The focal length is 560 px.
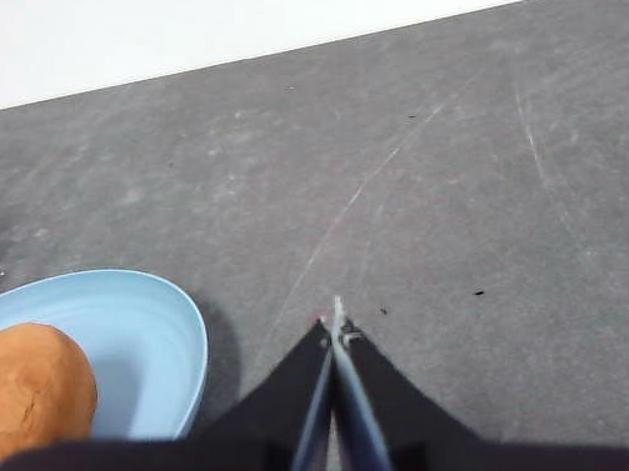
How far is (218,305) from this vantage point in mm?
343

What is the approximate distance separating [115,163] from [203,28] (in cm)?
27.9

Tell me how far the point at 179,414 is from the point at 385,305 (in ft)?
0.392

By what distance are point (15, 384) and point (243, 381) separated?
0.101 m

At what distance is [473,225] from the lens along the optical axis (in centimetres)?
35.2

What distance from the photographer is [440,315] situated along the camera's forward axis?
0.296m

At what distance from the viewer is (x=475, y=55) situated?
1.945 feet

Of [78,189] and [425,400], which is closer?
[425,400]

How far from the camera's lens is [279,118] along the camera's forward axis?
563mm

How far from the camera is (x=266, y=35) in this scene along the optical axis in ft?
2.444

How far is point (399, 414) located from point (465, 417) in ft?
0.569

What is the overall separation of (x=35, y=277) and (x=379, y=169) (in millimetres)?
262

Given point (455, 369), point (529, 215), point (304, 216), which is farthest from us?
point (304, 216)

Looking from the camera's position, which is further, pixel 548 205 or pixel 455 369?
pixel 548 205

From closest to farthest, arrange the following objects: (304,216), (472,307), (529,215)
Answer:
(472,307)
(529,215)
(304,216)

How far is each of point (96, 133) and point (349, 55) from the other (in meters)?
0.306

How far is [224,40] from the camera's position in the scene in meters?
0.748

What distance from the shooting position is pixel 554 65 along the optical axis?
0.528m

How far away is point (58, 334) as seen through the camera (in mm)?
269

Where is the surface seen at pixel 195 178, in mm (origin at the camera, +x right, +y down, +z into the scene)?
(-102, -50, 490)

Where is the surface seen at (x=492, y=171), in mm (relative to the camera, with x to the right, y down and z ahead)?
(127, -46, 399)

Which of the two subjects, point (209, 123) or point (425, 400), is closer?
point (425, 400)

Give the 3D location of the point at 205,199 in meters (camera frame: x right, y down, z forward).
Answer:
(-0.087, -0.029, 0.454)
